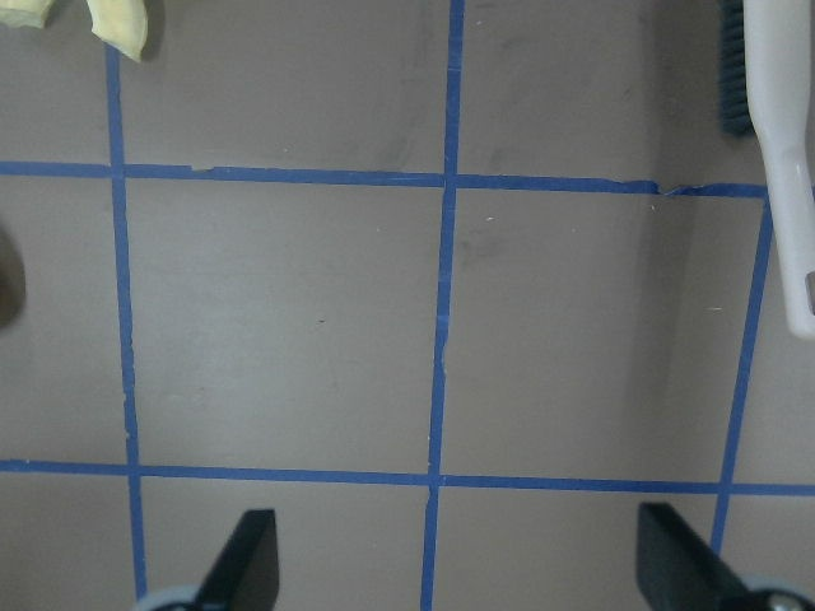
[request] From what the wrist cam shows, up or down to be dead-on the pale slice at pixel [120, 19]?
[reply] Up
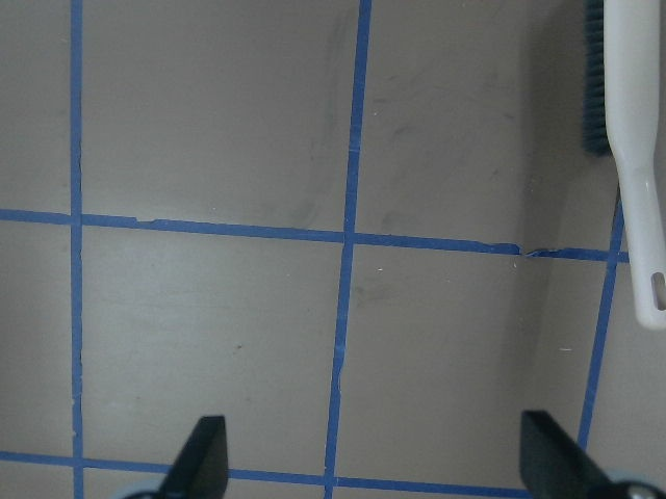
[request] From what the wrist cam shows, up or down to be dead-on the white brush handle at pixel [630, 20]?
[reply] Up
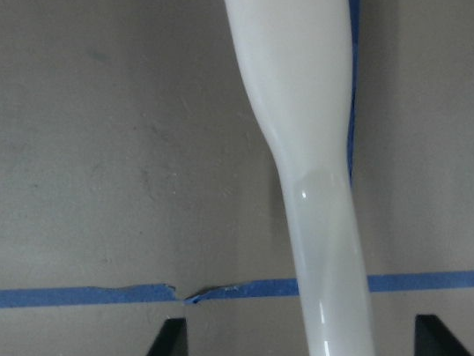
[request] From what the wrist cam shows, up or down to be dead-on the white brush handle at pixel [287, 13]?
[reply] Up
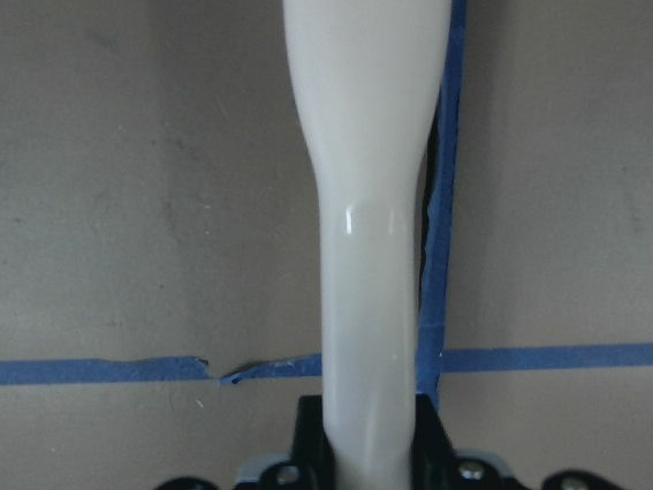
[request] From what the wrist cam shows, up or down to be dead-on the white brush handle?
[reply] Up
